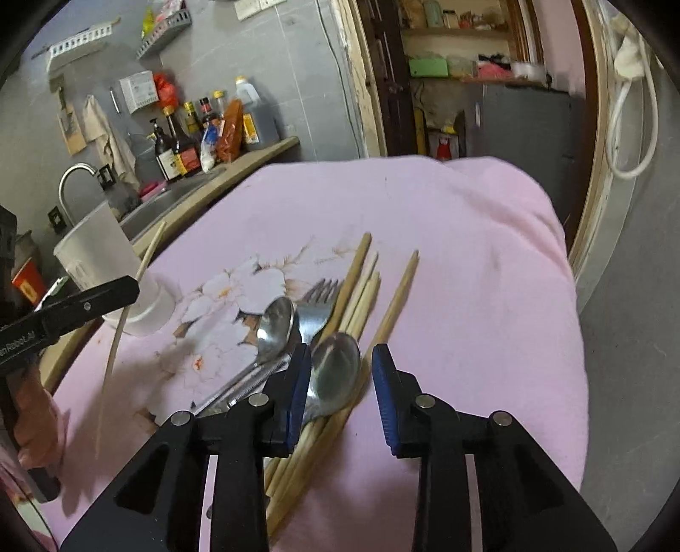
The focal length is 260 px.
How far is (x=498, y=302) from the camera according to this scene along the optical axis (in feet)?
0.500

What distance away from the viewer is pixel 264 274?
0.230 m

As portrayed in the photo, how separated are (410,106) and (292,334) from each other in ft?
4.849

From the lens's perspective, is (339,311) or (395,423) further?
(339,311)

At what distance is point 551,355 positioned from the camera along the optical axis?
0.374 ft

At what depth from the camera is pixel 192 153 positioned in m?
0.671

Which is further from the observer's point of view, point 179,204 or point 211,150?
point 211,150

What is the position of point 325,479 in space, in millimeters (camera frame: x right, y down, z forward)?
(-6, 97, 102)

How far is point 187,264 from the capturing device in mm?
284

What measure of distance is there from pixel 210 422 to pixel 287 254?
0.191 metres

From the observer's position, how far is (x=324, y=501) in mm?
94

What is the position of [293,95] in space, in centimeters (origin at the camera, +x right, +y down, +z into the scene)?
(-13.0, -55.3, 61.6)

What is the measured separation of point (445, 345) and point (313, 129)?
0.747 metres

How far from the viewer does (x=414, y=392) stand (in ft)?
0.278

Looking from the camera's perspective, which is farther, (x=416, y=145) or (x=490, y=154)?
(x=416, y=145)

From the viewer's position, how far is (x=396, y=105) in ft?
3.496

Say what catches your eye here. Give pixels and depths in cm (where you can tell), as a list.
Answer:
- holder [98, 255]
- steel fork [317, 306]: 17.9 cm
- pink flowered cloth [446, 238]: 21.1 cm

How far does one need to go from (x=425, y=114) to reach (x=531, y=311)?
1.930 m
